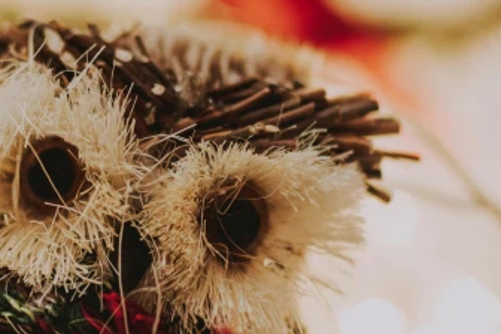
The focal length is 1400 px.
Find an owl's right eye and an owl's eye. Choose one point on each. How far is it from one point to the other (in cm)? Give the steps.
Owl's right eye: pixel (49, 176), depth: about 27.4 cm
Owl's eye: pixel (236, 221), depth: about 27.3 cm
Gap across the image: about 3.7 cm
Depth gap = 27.4 - 27.3 = 0.1 cm
Straight-line distance = sqrt(gap across the image^2 + depth gap^2) = sqrt(3.7^2 + 0.1^2) = 3.7 cm
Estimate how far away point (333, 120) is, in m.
0.279
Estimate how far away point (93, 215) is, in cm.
26.7
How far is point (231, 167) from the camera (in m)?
0.261
